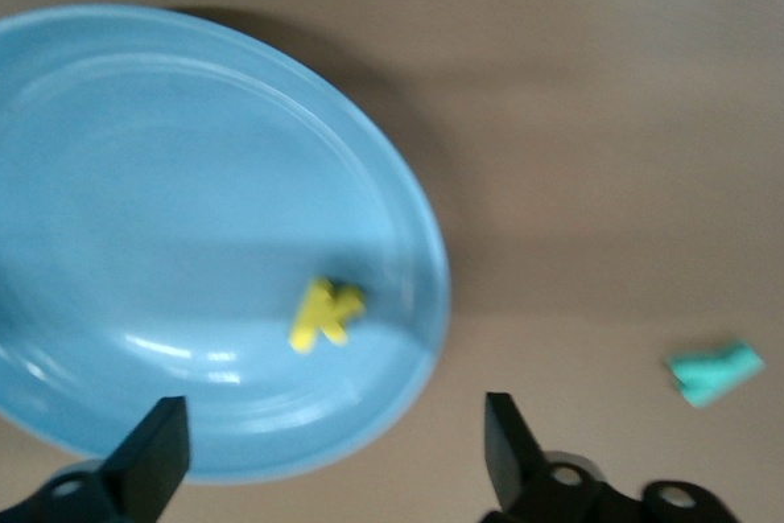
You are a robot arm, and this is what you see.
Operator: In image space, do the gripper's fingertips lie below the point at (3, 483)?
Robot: No
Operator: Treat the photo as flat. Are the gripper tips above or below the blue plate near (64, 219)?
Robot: Below
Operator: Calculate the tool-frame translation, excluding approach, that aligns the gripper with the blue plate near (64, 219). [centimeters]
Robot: Left by 10.5 centimeters and up by 5.7 centimeters
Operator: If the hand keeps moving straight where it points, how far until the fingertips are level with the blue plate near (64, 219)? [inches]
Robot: 1.2 inches
